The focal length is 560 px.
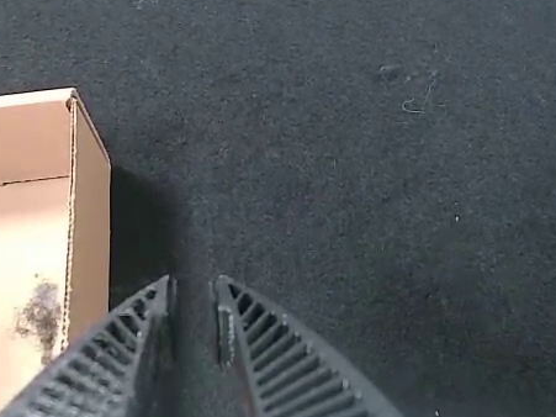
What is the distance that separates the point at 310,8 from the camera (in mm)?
297

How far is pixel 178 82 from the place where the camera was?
0.28 metres

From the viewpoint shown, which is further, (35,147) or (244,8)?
(244,8)

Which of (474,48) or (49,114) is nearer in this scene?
(49,114)

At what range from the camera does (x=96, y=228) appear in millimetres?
219

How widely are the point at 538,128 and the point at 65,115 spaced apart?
199 millimetres

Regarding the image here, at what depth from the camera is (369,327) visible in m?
0.21

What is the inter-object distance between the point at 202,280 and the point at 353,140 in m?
0.09

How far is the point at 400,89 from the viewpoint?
26.8cm

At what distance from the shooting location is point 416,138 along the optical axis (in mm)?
254

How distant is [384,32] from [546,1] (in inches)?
3.18

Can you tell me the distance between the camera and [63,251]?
23.7 cm

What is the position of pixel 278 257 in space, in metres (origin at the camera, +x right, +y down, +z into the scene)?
(0.000, 0.020, 0.229)

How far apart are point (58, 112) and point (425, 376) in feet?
0.55

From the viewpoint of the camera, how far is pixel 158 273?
227mm

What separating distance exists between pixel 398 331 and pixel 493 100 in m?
0.12

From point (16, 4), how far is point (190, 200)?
0.17 meters

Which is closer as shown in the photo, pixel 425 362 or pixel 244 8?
pixel 425 362

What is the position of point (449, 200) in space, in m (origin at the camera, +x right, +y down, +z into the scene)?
(0.070, -0.003, 0.238)

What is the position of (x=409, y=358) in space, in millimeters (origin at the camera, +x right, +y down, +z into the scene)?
(48, 55, 207)

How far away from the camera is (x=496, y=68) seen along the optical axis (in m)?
0.27
